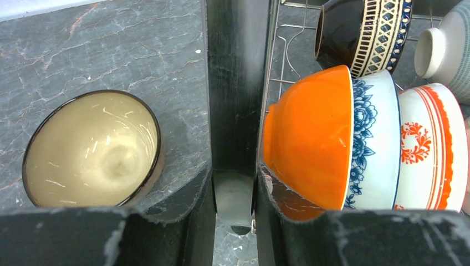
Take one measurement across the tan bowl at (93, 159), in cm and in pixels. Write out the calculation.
Actual size ≈ 13.3 cm
Edge pixels: (26, 149), (162, 146)
Size in the image = sqrt((162 - 26)^2 + (149 - 146)^2) = 136 px
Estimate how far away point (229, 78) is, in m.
0.08
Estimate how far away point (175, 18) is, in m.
0.37
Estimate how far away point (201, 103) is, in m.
0.31
